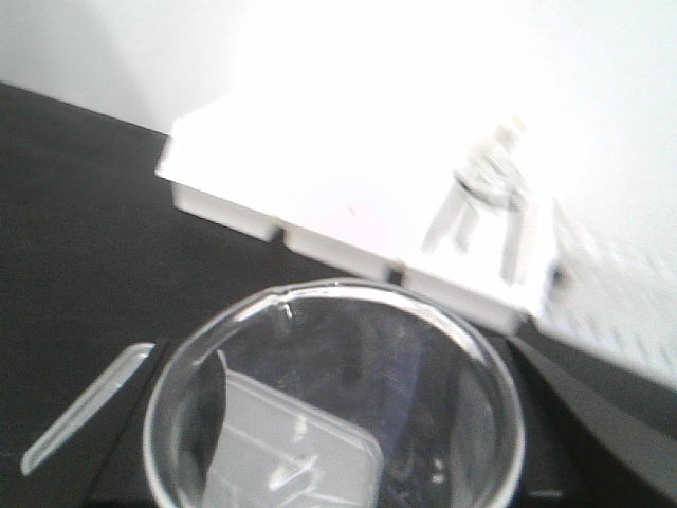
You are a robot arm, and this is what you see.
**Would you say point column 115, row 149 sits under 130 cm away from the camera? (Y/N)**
Y.

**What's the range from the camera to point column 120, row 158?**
78.2 cm.

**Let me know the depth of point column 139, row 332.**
49.1 cm.

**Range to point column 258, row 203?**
63.0 cm.

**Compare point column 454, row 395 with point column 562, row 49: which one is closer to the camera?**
Point column 454, row 395.

